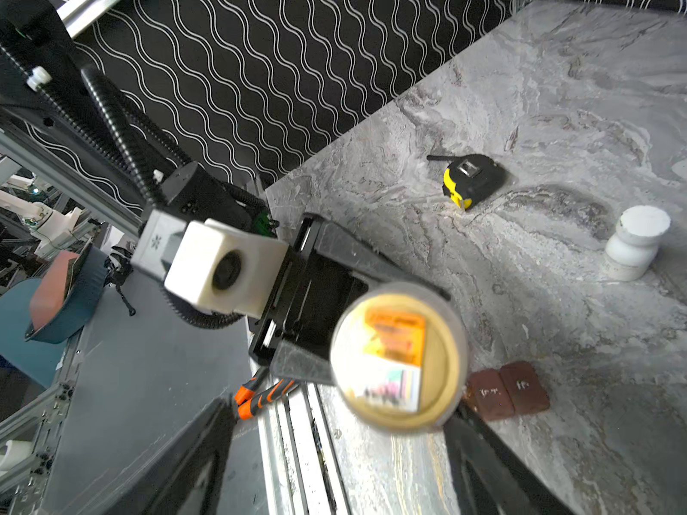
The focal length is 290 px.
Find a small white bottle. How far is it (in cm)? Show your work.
Location: (644, 222)
Opposite edges: (615, 280), (652, 206)
Size in pixels = √((652 − 615)² + (280 − 206)²) = 83 px
Actual size ≈ 7.4 cm
Depth = focal length × actual size / size in pixels = 290 × 7.4 / 83 = 25.9 cm
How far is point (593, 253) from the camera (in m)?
0.314
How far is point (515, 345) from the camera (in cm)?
29.9
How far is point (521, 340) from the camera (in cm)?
30.0
